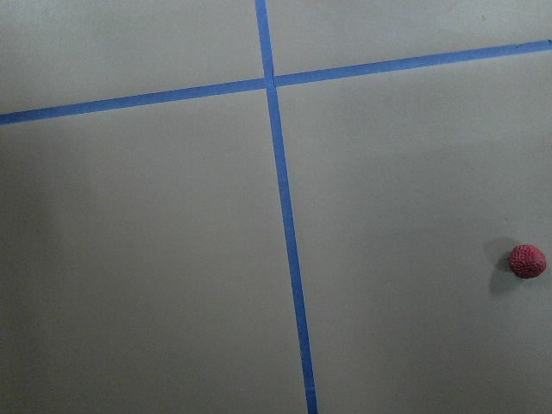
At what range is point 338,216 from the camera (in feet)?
1.263

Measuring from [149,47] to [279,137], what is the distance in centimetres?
14.9

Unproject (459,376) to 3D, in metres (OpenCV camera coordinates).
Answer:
(0.179, 0.163, 0.391)

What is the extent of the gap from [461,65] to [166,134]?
0.286 metres

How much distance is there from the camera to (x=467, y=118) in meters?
0.379

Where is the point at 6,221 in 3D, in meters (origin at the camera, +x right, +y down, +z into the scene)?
(-0.263, 0.012, 0.389)

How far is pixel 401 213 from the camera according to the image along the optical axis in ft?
1.261

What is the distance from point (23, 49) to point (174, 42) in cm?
14.6

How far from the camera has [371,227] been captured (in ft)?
1.264

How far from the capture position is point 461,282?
0.387 meters

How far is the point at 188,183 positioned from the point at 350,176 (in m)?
0.155

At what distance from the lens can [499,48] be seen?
0.375 meters

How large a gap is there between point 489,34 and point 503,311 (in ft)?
0.865

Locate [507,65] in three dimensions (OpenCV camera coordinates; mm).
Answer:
(217, -135, 376)

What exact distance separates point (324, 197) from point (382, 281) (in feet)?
0.323

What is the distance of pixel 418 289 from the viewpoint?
0.387 m

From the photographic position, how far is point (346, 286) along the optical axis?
388 millimetres

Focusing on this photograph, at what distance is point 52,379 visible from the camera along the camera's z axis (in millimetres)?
396
